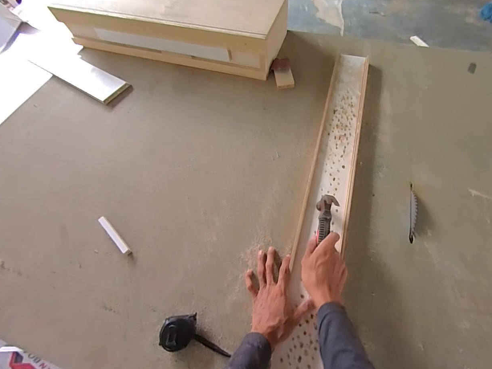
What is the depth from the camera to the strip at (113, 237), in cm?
61.9
